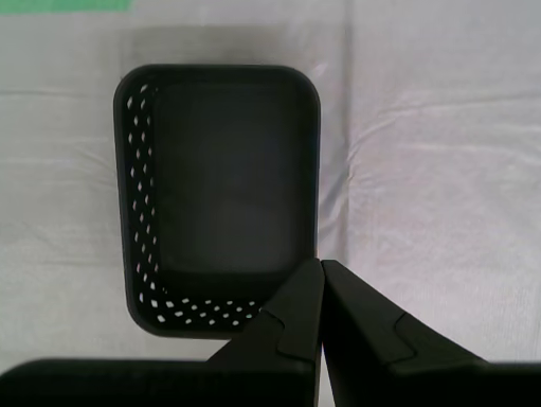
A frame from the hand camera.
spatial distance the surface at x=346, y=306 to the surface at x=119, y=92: 24.3cm.
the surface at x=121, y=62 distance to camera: 32.0cm.
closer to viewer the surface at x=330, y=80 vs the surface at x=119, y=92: The surface at x=119, y=92.
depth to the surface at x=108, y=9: 31.2cm.
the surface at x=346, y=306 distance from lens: 7.6cm.
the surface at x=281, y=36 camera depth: 30.8cm.
